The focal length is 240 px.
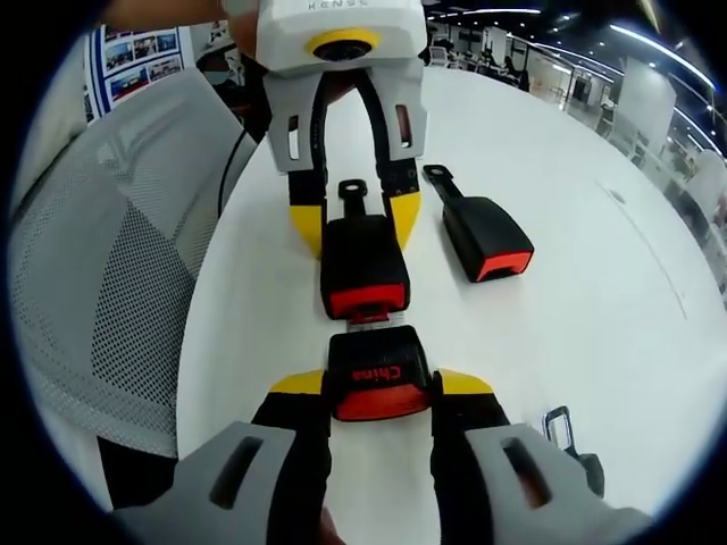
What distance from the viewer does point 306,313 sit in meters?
0.155

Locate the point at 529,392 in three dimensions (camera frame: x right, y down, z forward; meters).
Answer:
(0.101, 0.076, 0.113)

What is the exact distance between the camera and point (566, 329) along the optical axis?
136 mm

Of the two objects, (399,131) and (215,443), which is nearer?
(215,443)

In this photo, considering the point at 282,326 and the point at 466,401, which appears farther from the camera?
the point at 282,326

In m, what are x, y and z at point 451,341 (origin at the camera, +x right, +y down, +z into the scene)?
(0.051, 0.044, 0.140)

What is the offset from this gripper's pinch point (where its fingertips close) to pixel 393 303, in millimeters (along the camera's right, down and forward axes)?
(10, -43, 15)

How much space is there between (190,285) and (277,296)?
4.25 inches

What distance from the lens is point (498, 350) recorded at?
13.4 centimetres

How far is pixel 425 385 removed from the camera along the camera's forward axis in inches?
4.06

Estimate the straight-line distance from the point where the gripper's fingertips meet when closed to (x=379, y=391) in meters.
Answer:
0.025

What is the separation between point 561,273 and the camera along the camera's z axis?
16.9cm

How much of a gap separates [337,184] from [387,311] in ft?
0.532

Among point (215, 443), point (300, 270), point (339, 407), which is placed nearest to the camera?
point (215, 443)

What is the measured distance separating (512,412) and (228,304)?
0.208 metres

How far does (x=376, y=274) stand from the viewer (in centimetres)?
13.5

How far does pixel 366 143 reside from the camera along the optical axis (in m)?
0.311

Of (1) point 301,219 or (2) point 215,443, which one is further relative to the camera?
(1) point 301,219

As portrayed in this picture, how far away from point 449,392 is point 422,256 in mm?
117

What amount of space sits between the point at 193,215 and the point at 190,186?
0.036 metres

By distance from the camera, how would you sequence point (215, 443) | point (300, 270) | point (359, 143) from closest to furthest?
point (215, 443), point (300, 270), point (359, 143)

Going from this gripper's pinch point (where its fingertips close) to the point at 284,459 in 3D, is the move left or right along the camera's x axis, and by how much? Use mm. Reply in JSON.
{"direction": "left", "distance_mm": 27}

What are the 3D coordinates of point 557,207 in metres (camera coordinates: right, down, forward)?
(0.232, -0.079, 0.224)

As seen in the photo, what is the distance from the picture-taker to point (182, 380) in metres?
0.119

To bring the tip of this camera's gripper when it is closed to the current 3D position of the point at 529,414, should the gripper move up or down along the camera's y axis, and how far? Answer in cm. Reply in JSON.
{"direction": "down", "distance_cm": 2.7}

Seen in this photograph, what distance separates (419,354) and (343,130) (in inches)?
14.44

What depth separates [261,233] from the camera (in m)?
0.207
